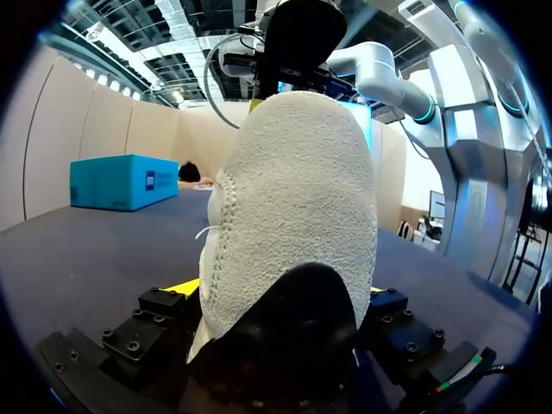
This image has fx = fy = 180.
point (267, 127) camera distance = 6.0 cm
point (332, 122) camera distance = 6.0 cm
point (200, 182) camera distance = 169.8 cm
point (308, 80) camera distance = 15.0 cm
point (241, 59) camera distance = 12.7 cm
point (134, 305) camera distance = 9.4 cm
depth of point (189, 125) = 229.9 cm
